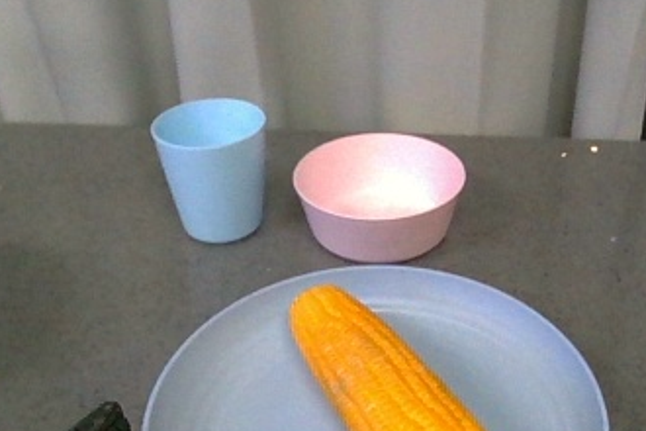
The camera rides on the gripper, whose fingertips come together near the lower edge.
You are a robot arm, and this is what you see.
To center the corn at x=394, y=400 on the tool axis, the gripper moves 4 millimetres to the left and 171 millimetres down.
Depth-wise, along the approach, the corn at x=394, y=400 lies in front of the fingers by 199 millimetres.
